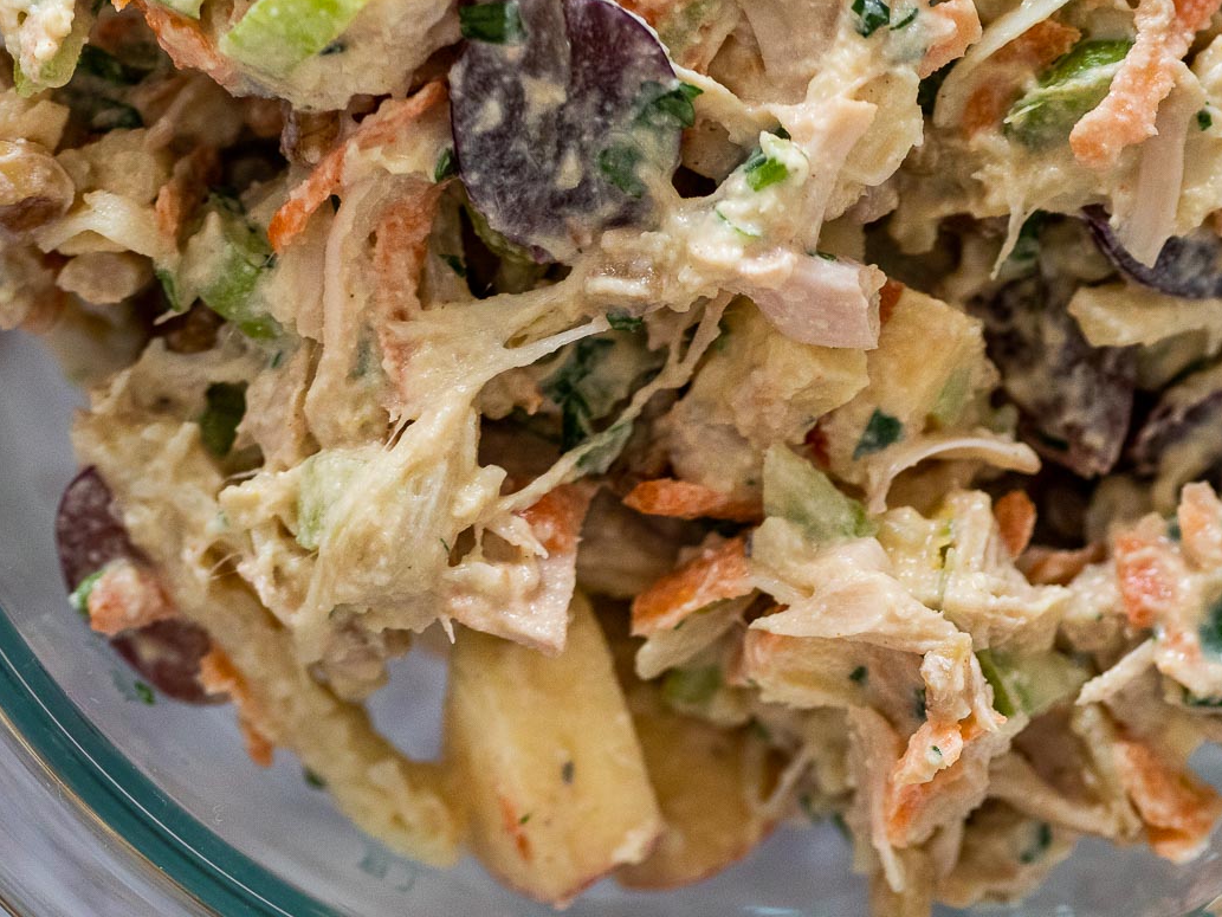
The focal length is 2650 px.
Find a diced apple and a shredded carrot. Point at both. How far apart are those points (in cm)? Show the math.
Diced apple: at (547, 760), depth ≈ 24.7 cm
Shredded carrot: at (1153, 56), depth ≈ 22.8 cm
Difference in the image plane ≈ 8.2 cm
Depth difference = 24.7 - 22.8 = 1.9 cm
Total distance = √(difference in the image plane² + depth difference²) = √(8.2² + 1.9²) = 8.4 cm
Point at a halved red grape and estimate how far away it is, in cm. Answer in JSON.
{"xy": [562, 115], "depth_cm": 21.8}
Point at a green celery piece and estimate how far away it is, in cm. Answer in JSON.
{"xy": [309, 2], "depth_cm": 21.0}
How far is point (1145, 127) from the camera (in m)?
0.23
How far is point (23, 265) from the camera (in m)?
0.24
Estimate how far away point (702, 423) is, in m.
0.24
